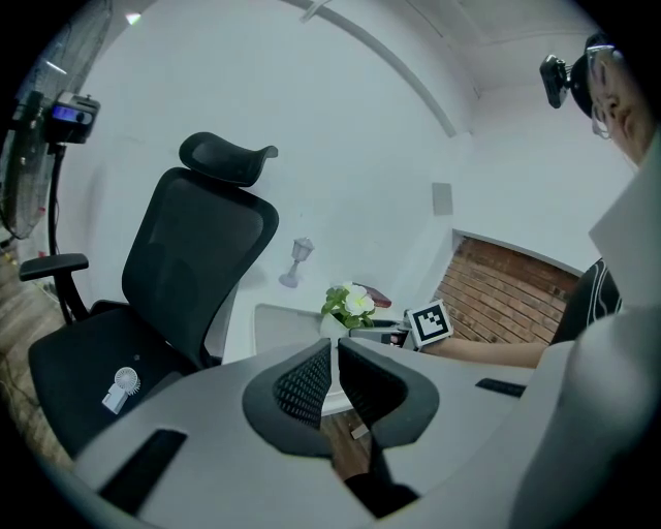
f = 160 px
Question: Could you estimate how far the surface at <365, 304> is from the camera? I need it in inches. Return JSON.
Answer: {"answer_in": 12.0}

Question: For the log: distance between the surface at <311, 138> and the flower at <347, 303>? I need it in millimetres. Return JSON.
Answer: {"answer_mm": 656}

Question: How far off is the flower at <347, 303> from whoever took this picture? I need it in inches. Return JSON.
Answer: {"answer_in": 11.5}

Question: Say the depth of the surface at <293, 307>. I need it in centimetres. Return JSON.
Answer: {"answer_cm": 43.6}

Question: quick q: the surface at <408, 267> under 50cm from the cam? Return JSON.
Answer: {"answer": false}

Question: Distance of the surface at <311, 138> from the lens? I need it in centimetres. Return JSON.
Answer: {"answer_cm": 54.5}

